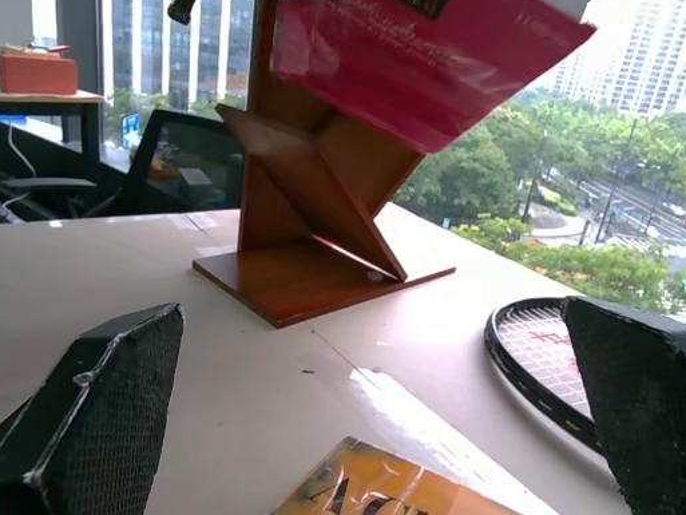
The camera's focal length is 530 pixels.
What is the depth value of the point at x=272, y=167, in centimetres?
57.2 cm
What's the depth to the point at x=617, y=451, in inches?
3.3 in
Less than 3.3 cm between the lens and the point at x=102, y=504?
no
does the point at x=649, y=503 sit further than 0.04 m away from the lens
yes
